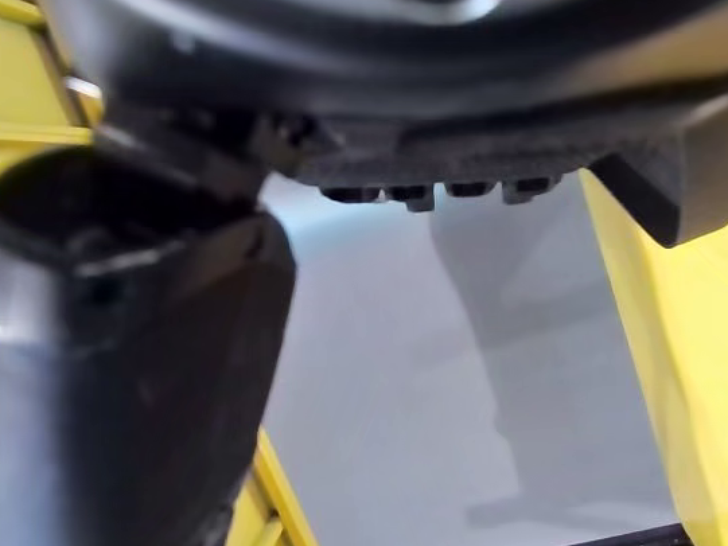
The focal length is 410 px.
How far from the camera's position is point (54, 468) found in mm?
46

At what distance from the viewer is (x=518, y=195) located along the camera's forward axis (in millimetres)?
91

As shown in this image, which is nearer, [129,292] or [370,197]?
[129,292]

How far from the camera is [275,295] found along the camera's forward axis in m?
0.067

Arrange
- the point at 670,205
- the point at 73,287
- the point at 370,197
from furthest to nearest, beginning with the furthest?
1. the point at 670,205
2. the point at 370,197
3. the point at 73,287

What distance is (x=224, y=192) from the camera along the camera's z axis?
0.057m

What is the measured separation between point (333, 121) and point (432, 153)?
16mm

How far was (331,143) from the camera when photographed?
2.39 inches

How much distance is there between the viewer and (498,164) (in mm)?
67

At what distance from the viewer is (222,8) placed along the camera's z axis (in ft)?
0.153

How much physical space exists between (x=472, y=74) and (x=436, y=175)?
2.2 centimetres

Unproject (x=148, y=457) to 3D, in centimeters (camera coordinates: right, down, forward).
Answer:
(-2.7, 2.3, 5.3)

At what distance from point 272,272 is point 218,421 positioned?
23mm

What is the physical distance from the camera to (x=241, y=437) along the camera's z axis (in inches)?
2.65

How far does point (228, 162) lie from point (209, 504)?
2.03 inches

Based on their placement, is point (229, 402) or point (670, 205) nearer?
point (229, 402)

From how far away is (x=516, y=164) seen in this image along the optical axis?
6.7 centimetres

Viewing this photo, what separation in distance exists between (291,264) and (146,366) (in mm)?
27

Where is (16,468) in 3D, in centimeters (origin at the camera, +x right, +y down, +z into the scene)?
(-3.7, 2.1, 4.6)

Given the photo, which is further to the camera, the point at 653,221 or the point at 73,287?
the point at 653,221

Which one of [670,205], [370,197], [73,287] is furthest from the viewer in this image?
[670,205]

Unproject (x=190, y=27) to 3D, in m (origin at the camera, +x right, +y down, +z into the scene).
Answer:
(-0.019, -0.027, 0.048)
